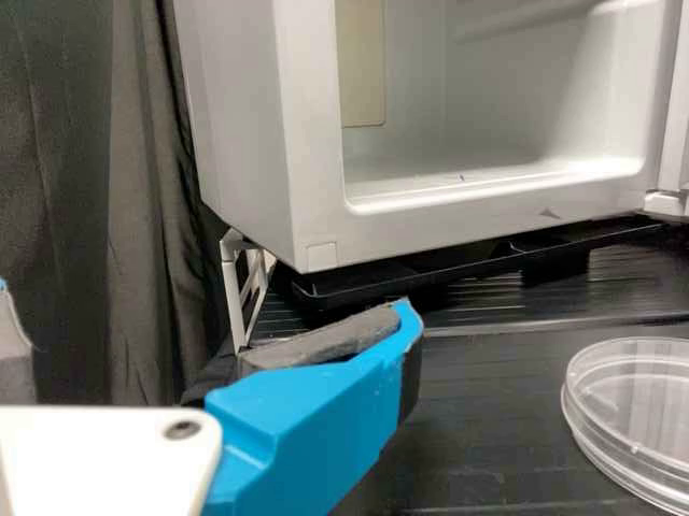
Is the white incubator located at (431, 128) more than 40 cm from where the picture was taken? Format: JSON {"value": true}
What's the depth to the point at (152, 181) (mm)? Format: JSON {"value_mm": 676}
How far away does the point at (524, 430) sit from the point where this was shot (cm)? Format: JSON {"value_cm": 19.8}
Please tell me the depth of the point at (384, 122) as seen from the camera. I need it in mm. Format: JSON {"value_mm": 594}
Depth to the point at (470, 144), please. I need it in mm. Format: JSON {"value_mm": 578}
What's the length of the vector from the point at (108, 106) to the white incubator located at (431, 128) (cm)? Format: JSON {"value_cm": 42.4}
